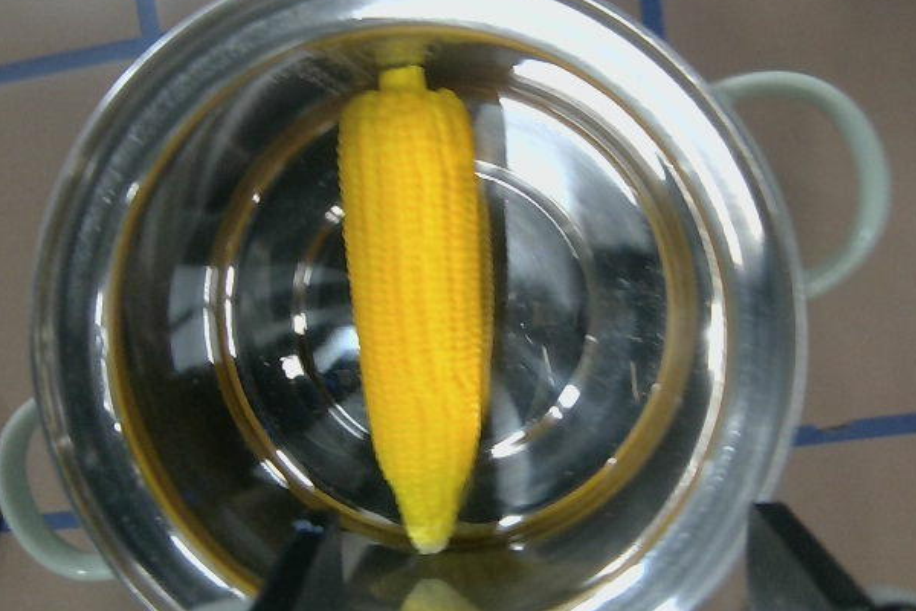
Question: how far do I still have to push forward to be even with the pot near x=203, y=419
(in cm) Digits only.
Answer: 11.3

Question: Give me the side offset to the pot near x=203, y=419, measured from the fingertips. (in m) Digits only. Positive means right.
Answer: -0.123

